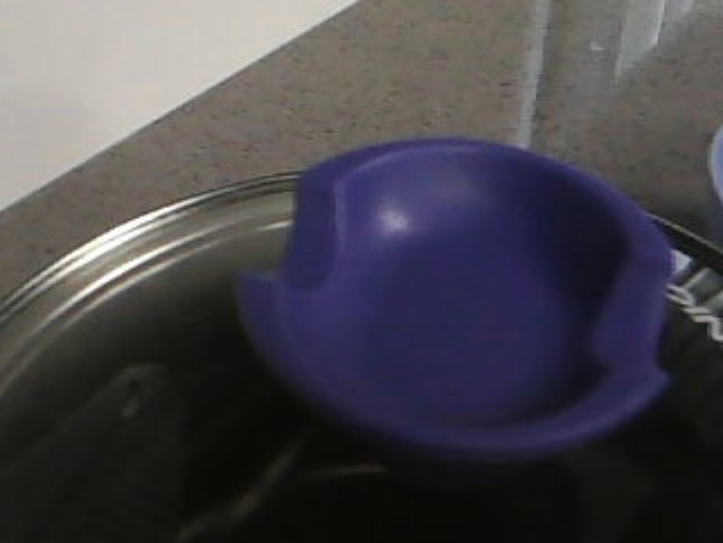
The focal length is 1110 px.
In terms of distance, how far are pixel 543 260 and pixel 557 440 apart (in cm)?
3.5

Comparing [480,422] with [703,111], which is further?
[703,111]

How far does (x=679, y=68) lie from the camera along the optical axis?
0.567 m

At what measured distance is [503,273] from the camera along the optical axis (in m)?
0.159

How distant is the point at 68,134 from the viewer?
0.465 metres

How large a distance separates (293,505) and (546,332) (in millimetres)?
57

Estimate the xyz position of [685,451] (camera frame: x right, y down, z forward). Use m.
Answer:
(0.050, 0.028, 0.172)

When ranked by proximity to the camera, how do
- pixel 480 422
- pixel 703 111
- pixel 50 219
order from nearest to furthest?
pixel 480 422 → pixel 50 219 → pixel 703 111

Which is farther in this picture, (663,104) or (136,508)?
(663,104)

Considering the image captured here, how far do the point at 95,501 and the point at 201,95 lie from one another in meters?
0.437

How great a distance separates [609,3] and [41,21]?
327 mm

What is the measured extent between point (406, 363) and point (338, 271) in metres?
0.017

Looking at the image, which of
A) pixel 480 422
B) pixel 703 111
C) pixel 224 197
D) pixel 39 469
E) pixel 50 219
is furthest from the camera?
pixel 703 111

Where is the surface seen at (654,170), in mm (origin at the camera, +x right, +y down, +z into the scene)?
(133, -45, 493)

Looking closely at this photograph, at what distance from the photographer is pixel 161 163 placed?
477 mm

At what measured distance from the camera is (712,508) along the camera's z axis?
0.168 metres

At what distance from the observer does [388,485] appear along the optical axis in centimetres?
17.7

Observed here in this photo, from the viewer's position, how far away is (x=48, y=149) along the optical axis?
0.460m

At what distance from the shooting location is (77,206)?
1.486 feet

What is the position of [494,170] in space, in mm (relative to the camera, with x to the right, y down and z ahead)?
(20, -15, 170)

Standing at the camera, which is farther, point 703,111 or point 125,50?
point 703,111

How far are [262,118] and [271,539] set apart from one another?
0.342 meters

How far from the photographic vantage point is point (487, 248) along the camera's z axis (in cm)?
16.2
